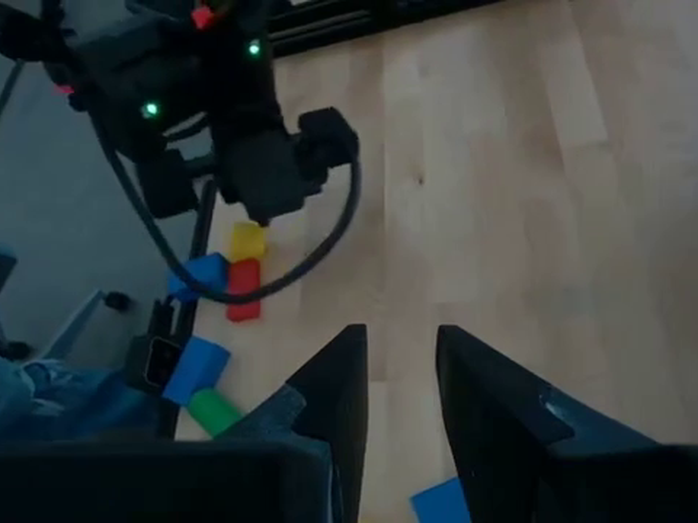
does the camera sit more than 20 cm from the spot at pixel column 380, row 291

yes

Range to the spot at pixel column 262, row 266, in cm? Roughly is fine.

49

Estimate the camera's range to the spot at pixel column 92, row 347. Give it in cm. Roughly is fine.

142

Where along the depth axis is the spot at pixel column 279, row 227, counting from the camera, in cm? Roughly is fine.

50

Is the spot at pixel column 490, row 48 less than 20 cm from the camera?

no

